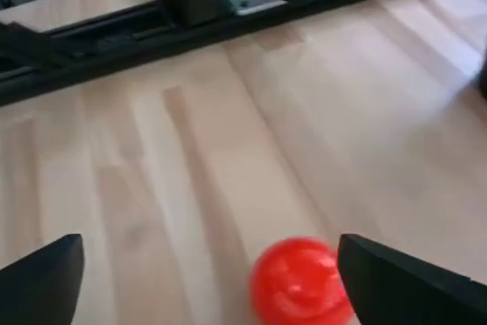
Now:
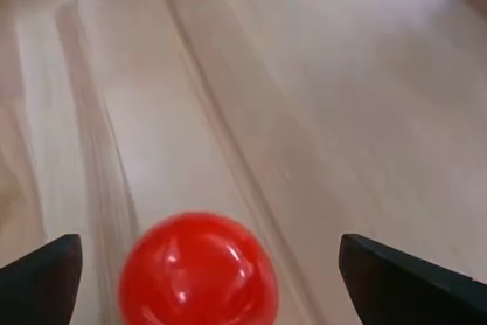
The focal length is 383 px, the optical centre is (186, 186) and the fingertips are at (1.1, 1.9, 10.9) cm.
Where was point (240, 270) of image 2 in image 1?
[331, 275]
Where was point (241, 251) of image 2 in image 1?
[331, 262]
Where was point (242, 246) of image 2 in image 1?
[331, 259]
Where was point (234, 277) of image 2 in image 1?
[328, 278]
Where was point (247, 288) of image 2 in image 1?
[335, 286]
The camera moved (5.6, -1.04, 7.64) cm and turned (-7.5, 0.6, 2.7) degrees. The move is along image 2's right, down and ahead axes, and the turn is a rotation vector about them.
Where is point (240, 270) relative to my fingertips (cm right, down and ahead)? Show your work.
In image 1: (331, 275)
Lens distortion: small
Corrected for the turn = (331, 275) rotated by (7.5, -0.6, -2.7) degrees = (326, 217)
Shift in x = 326 − 240 = 86 px
Pixels from centre = 326 − 186 = 140 px
Depth = (focal length × move right − pixels from centre × move ahead) ÷ shift = (383 × 5.6 − 140 × 7.64) ÷ 86 = (2144.8 − 1069.6) ÷ 86 = 1075.2 ÷ 86 = 12.5 cm
Right of the camera = (x − centre x) × depth ÷ focal length = (240 − 186) × 12.5 ÷ 383 = 1.8 cm
Down from the camera = (y − centre y) × depth ÷ focal length = (270 − 186) × 12.5 ÷ 383 = 2.7 cm
From the fingertips = (right, down, depth) − fingertips = (1.8, 2.7, 12.5) − (1.1, 1.9, 10.9) = (0.7, 0.8, 1.6) cm
If I closed now, would that point be between the fingertips? maybe
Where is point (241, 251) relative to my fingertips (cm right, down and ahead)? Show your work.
In image 1: (331, 262)
Lens distortion: small
Corrected for the turn = (331, 262) rotated by (7.5, -0.6, -2.7) degrees = (326, 204)
Shift in x = 326 − 241 = 85 px
Pixels from centre = 326 − 186 = 140 px
Depth = (focal length × move right − pixels from centre × move ahead) ÷ shift = (383 × 5.6 − 140 × 7.64) ÷ 85 = (2144.8 − 1069.6) ÷ 85 = 1075.2 ÷ 85 = 12.6 cm
Right of the camera = (x − centre x) × depth ÷ focal length = (241 − 186) × 12.6 ÷ 383 = 1.8 cm
Down from the camera = (y − centre y) × depth ÷ focal length = (251 − 186) × 12.6 ÷ 383 = 2.1 cm
From the fingertips = (right, down, depth) − fingertips = (1.8, 2.1, 12.6) − (1.1, 1.9, 10.9) = (0.7, 0.2, 1.7) cm
If I closed now, would that point be between the fingertips? maybe
